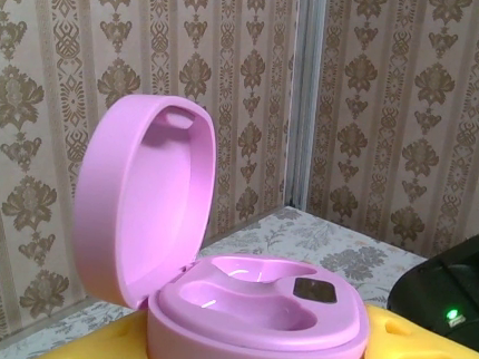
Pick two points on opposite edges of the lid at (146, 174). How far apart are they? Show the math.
Real size ≈ 3.8 cm
Edge pixels: (125, 304), (160, 96)
Apparent size = √((160 − 125)² + (304 − 96)²) = 211 px
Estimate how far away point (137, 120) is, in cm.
7.2
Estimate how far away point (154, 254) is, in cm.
9.7
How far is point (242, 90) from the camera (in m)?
0.793
